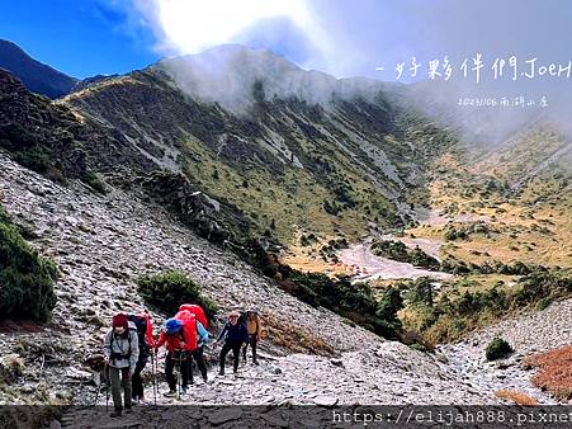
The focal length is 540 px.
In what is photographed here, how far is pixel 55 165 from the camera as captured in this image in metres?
34.7

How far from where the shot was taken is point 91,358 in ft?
46.0

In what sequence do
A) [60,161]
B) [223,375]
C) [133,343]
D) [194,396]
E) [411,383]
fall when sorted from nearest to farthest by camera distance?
[133,343] → [194,396] → [223,375] → [411,383] → [60,161]

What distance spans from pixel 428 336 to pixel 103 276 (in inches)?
1409

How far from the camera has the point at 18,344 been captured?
13.4m

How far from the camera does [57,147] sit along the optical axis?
123ft

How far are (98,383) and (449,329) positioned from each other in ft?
138

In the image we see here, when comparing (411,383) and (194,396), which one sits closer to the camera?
(194,396)

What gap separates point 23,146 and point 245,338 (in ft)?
84.0

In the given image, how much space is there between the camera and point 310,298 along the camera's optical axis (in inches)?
1434

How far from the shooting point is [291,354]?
21.8m

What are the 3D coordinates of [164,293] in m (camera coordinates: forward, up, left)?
(21.43, -3.12, 4.78)

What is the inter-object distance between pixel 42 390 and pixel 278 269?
28668 millimetres

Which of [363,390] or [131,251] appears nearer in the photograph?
[363,390]

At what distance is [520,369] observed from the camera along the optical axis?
33.5m

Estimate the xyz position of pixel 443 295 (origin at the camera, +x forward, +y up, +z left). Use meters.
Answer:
(60.68, -9.19, -17.95)

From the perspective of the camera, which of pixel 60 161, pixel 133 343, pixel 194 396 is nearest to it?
pixel 133 343

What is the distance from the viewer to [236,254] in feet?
124

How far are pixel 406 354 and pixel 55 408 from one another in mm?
21797

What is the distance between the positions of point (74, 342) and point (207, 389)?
392 cm

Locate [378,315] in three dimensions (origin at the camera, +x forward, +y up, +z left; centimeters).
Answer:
(4445, -839, -771)

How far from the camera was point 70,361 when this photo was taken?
13893 millimetres

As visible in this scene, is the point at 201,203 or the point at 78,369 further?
the point at 201,203
